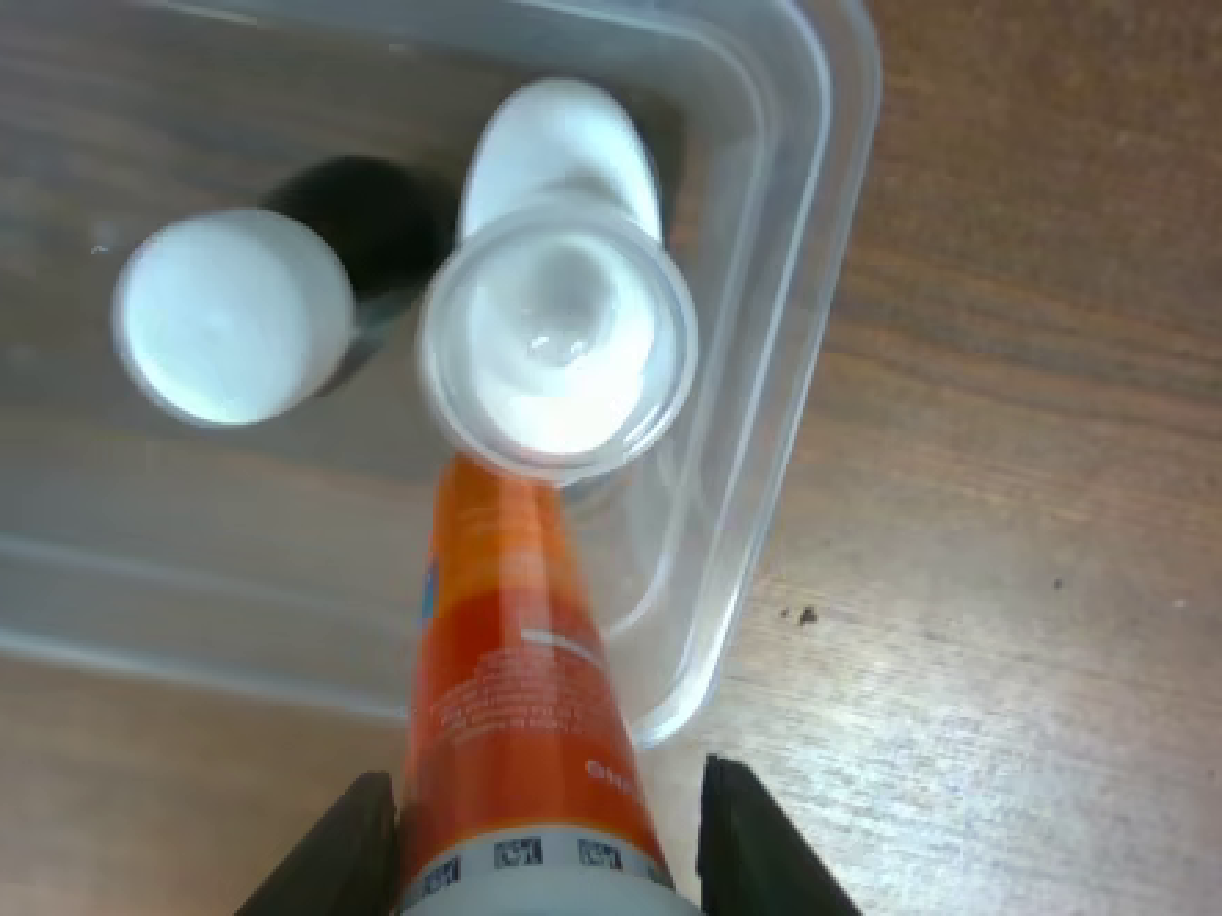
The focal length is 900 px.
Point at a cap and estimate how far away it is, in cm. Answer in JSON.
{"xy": [235, 302], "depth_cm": 12.4}
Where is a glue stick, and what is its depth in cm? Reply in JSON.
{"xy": [542, 906], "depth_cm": 7.2}
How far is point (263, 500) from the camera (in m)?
0.261
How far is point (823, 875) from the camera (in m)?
0.070
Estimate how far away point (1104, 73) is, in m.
0.213
